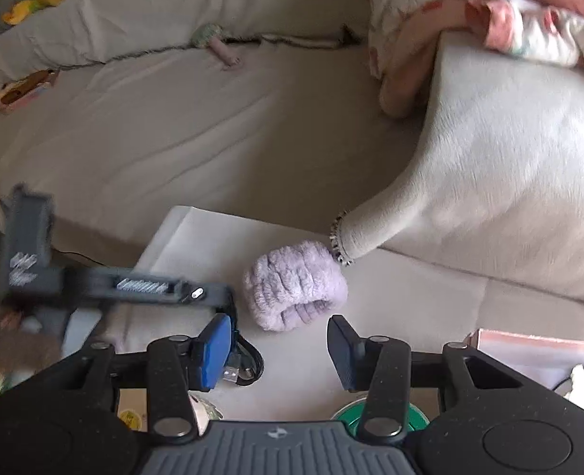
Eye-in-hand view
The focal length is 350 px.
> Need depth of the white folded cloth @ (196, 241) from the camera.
Approximately 375 mm.
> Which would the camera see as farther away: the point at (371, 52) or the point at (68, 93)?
The point at (68, 93), it's more distant.
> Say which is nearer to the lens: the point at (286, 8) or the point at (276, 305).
Closer: the point at (276, 305)
